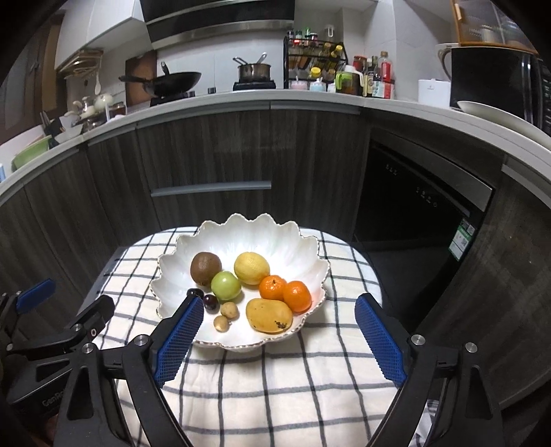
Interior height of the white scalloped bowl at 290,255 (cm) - 6.1cm
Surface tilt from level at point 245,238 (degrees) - 51°
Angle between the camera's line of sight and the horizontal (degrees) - 33°
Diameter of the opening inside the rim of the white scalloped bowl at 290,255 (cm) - 26.9cm
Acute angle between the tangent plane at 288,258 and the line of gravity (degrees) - 46°
